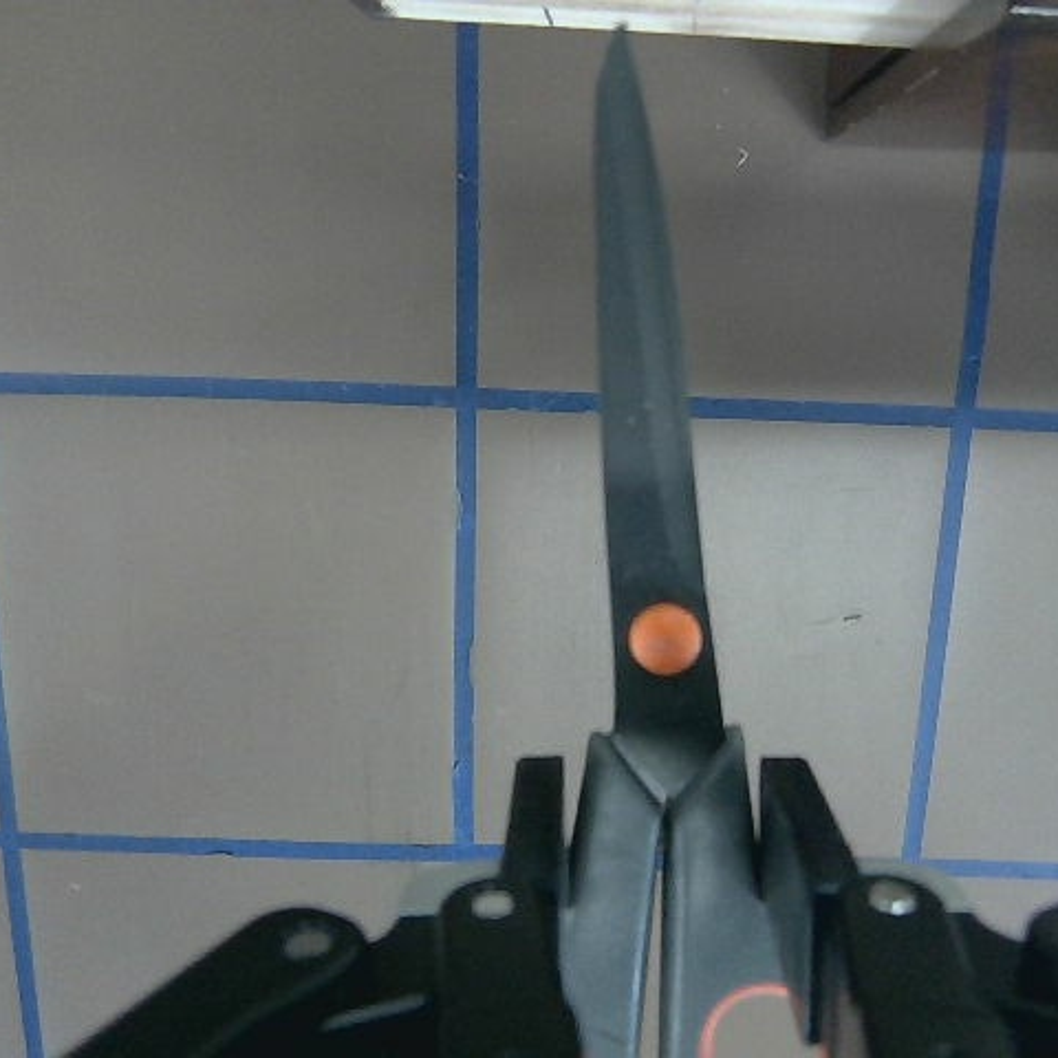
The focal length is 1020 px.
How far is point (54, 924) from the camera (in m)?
0.540
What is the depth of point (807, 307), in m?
0.479
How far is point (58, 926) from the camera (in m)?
0.540
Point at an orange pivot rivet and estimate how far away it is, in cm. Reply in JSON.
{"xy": [666, 633], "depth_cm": 14.9}
